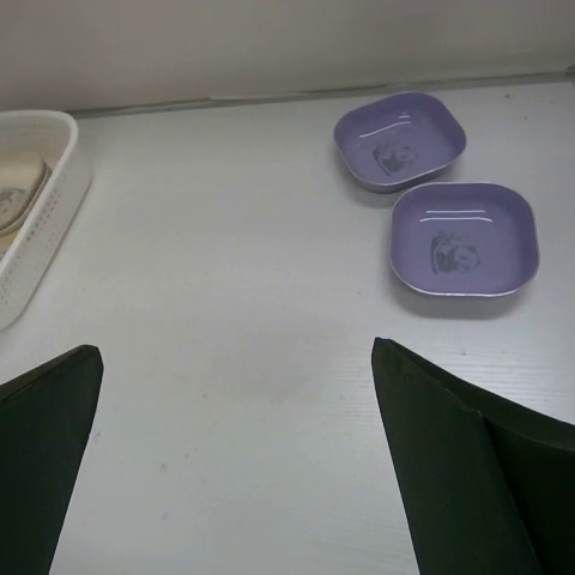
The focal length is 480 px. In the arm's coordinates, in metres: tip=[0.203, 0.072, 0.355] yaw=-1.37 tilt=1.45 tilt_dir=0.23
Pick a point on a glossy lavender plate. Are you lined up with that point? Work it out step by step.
Glossy lavender plate: at (464, 240)
Where the gripper would land, going straight down: (337, 507)
Gap right in the picture ≈ 0.167 m
Gap up in the picture ≈ 0.263 m
Picture right, in the arm's axes = (cos(yaw), sin(yaw)) = (cos(-1.37), sin(-1.37)) = (0.199, -0.980)
Picture up, in the arm's axes = (-sin(yaw), cos(yaw)) = (0.980, 0.199)
Move = gap right · picture right + gap up · picture up = 0.167 · (0.199, -0.980) + 0.263 · (0.980, 0.199) = (0.291, -0.111) m
Target = tip + move = (0.203, 0.072) + (0.291, -0.111) = (0.494, -0.039) m
Length of the move = √(0.291² + (-0.111)²) = 0.311 m
Lined up (within 0.02 m)? 0.311 ≥ 0.02, so no
